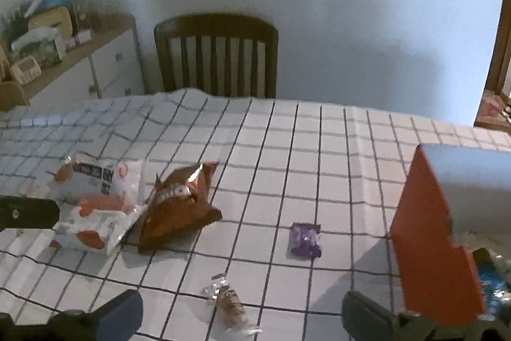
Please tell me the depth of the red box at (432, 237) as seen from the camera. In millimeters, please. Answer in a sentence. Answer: The red box at (432, 237) appears at a camera distance of 232 mm.
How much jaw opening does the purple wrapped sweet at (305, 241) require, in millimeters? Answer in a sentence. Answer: The physical width of the purple wrapped sweet at (305, 241) comes out to 31 mm.
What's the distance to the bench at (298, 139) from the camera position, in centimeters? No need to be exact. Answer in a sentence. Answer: In camera coordinates, the bench at (298, 139) has a depth of 46 cm.
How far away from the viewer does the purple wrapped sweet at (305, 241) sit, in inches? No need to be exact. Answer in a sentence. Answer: The purple wrapped sweet at (305, 241) sits 13 in from the camera.
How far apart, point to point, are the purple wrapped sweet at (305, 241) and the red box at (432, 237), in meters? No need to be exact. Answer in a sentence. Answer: The red box at (432, 237) lies at a distance from the purple wrapped sweet at (305, 241) of about 0.13 m.
